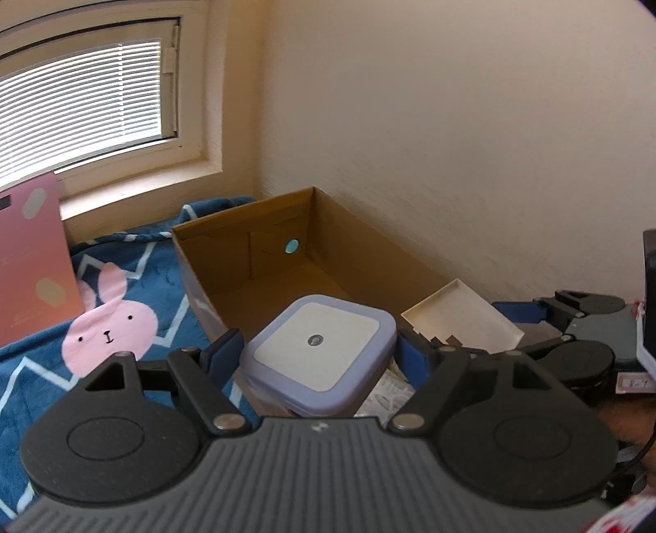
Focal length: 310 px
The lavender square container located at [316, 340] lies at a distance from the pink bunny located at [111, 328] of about 36.3 cm.
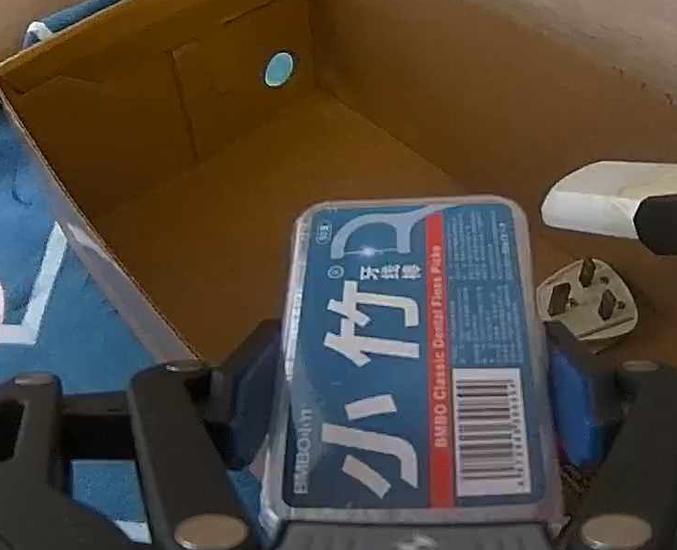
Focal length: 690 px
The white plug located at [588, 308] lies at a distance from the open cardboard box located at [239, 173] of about 22.9 cm.
